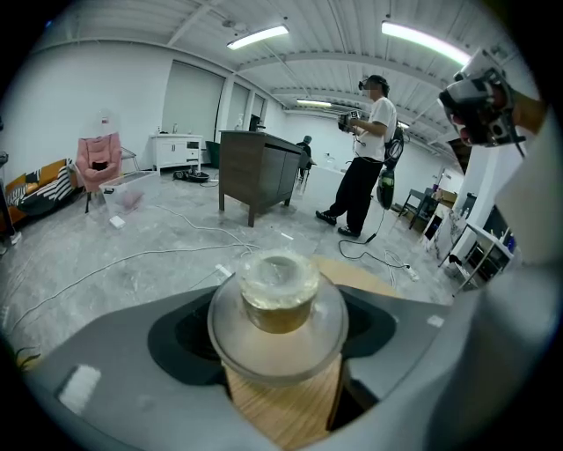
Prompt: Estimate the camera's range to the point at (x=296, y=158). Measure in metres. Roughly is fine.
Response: 1.37 metres

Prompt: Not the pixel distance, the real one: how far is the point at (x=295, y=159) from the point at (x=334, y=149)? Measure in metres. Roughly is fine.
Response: 4.55 metres

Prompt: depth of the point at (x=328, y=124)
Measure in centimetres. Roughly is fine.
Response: 439 centimetres

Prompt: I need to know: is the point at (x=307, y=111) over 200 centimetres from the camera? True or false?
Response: true

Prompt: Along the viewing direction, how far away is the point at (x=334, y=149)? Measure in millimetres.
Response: 4707 millimetres

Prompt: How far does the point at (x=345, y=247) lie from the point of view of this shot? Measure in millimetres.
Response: 1203 millimetres

